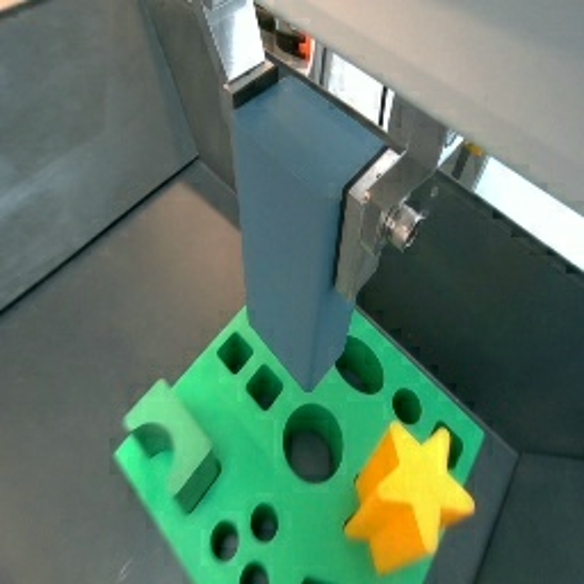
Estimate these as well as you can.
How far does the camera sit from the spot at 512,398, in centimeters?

34.8 centimeters

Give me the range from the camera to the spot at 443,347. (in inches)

14.9 inches

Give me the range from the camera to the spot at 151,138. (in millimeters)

493 millimeters

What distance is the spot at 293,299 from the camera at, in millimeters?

156 millimeters

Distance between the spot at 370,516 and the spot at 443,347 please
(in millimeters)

200 millimeters

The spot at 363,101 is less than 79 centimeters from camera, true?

yes

